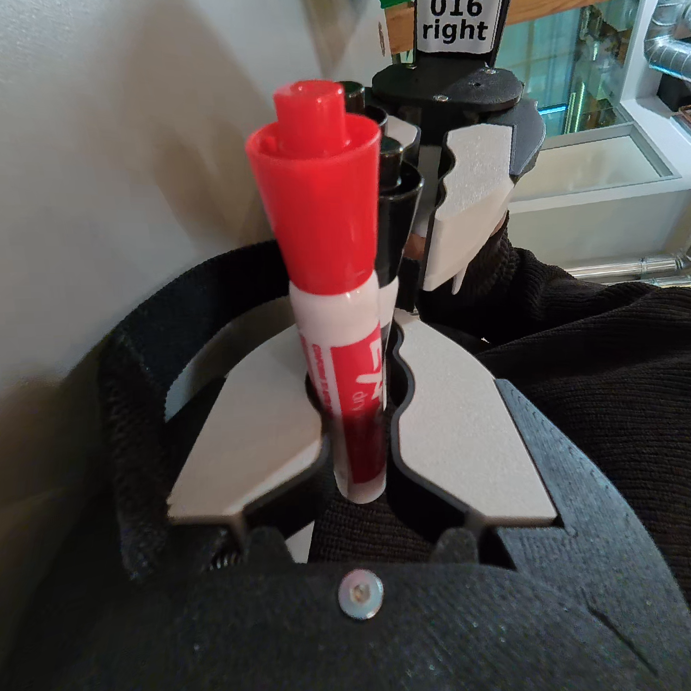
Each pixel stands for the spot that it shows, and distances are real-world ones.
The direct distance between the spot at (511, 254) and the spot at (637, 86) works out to 453 centimeters.
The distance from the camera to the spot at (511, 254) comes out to 38 centimeters.
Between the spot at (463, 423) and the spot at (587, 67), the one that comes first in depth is the spot at (463, 423).
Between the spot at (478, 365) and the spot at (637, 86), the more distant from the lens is the spot at (637, 86).
